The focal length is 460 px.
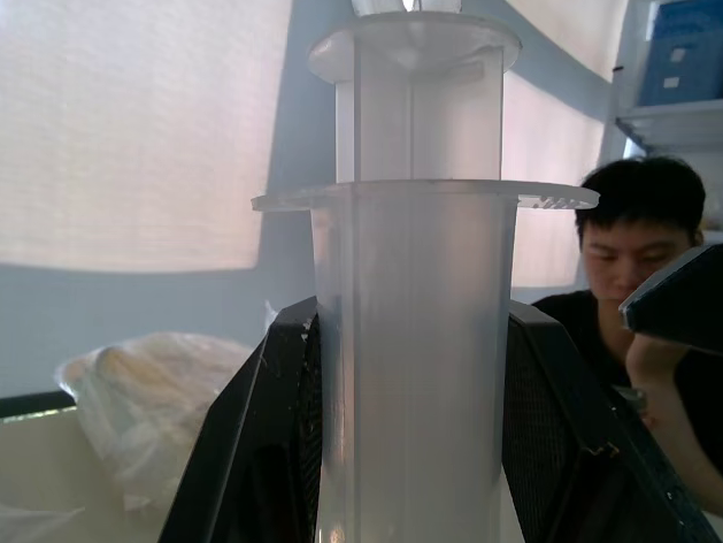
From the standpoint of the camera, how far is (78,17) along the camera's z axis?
603 mm

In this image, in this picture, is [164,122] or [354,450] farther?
[164,122]

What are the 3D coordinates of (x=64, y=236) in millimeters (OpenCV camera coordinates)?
(-419, -50, 641)

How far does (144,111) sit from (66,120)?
107mm

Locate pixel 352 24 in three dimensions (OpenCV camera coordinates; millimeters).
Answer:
(-2, -42, 78)

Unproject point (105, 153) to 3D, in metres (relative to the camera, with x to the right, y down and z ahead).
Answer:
(-0.369, -0.170, 0.655)

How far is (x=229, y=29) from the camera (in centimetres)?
74.6

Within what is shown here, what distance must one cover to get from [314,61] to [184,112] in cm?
72.9

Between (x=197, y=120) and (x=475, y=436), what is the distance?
0.776m

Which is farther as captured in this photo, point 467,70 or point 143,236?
point 143,236

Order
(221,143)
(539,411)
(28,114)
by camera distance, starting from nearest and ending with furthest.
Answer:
(539,411), (28,114), (221,143)

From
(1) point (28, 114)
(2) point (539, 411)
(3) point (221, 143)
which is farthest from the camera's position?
(3) point (221, 143)

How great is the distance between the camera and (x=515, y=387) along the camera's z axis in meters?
0.079

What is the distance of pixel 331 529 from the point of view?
9.0cm

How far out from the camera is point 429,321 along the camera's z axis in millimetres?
78

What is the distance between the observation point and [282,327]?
0.265 ft

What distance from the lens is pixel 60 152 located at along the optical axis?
61.6 centimetres

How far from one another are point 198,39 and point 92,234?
34.2 centimetres

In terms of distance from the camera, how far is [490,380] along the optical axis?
0.270 feet

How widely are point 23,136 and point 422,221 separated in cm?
70.0

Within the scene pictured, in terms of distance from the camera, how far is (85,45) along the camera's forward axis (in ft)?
2.014

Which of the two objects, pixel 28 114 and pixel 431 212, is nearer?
pixel 431 212
